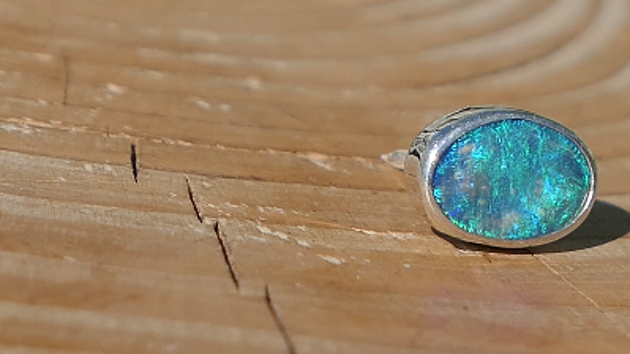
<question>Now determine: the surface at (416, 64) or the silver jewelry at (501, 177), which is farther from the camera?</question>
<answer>The surface at (416, 64)</answer>
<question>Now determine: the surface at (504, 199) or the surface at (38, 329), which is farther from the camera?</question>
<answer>The surface at (504, 199)</answer>
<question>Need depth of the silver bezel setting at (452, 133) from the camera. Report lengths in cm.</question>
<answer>Approx. 17.0cm</answer>
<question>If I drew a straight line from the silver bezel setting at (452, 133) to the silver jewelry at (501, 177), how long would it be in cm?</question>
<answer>Approx. 0.6cm</answer>
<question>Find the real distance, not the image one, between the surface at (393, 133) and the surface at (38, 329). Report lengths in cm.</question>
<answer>Approx. 4.9cm</answer>
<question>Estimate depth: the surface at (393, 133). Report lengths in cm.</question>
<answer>Approx. 18.3cm</answer>
